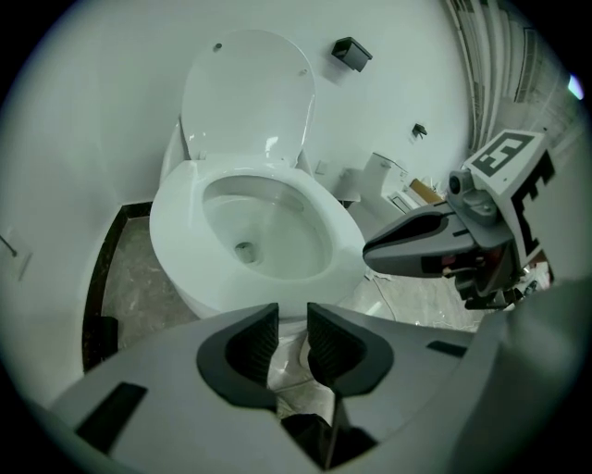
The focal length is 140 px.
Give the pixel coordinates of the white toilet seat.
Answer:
[344, 232]

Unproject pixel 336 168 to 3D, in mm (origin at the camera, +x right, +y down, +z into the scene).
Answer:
(317, -523, 984)

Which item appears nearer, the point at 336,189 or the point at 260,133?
the point at 260,133

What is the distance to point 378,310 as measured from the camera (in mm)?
668

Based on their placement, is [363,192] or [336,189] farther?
[336,189]

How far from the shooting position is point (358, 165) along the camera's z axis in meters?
1.037

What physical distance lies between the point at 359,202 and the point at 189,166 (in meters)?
1.128

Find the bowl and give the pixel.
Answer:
(186,279)

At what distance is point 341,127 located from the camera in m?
0.731

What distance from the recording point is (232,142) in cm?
32.5

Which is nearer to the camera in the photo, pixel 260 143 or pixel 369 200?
pixel 260 143

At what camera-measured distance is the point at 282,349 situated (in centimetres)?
42.6

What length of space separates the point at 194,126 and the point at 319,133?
2.331 ft

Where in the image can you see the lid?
(245,93)

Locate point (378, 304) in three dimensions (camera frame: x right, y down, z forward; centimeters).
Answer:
(48.5, 38.8, 69.1)

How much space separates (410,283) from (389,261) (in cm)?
115.9

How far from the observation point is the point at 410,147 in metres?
1.092

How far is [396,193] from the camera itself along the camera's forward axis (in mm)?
758

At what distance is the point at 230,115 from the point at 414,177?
241.5cm

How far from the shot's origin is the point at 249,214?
1.393 feet
